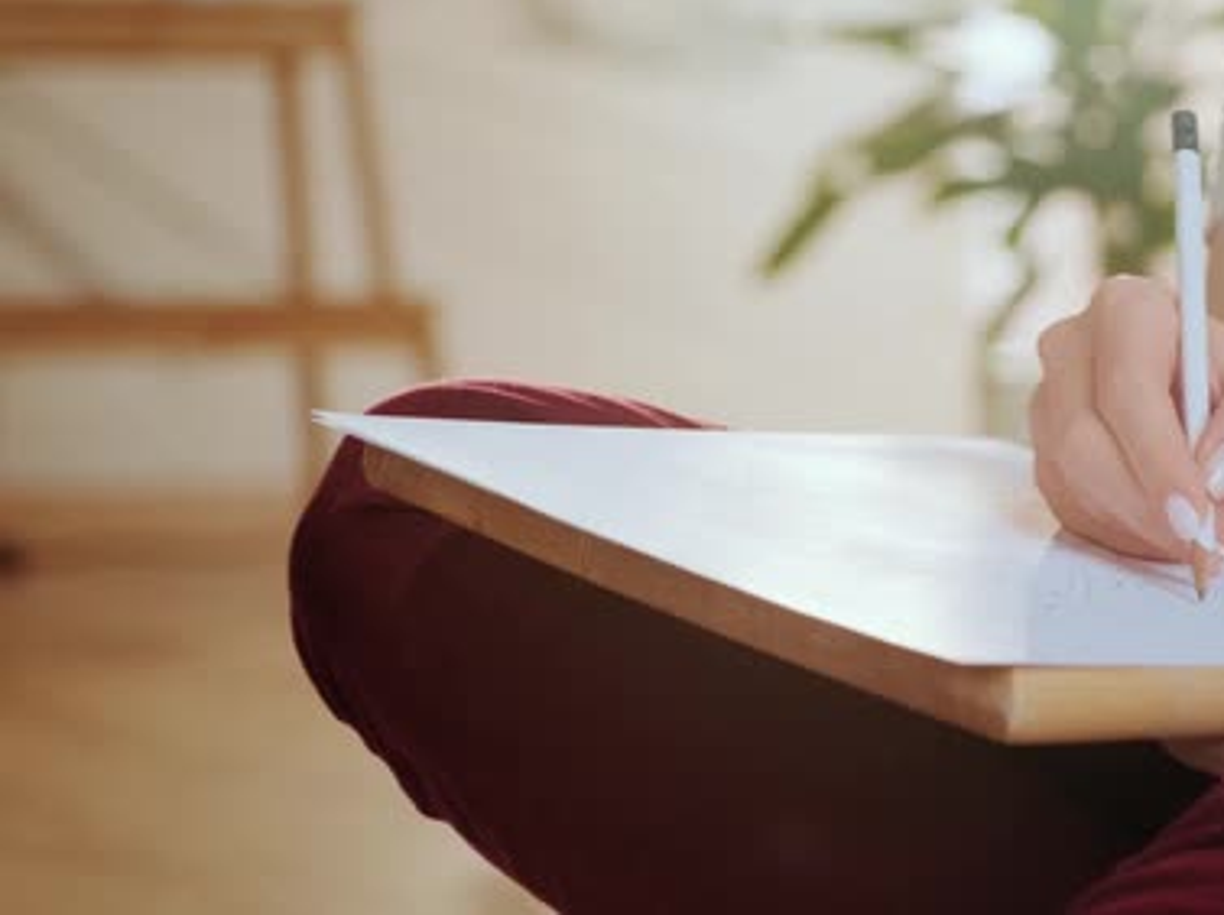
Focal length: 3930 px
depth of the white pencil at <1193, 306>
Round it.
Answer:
Approximately 1.2 meters.
